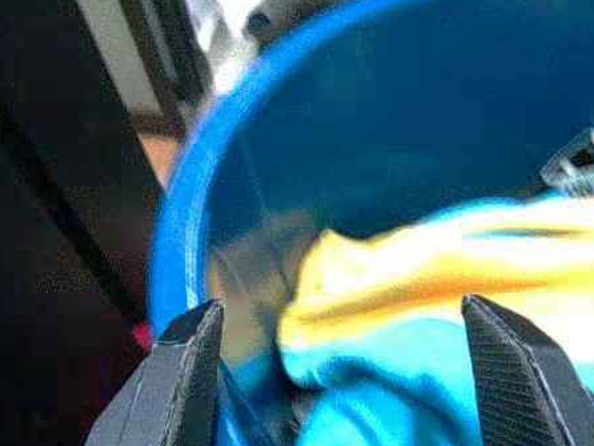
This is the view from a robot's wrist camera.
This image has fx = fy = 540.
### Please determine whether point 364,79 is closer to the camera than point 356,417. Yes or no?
no

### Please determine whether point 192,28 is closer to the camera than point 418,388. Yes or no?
no

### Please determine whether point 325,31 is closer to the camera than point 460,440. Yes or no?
no

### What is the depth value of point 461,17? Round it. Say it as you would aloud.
twenty-five centimetres

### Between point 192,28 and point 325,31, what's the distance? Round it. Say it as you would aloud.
eighty-nine centimetres

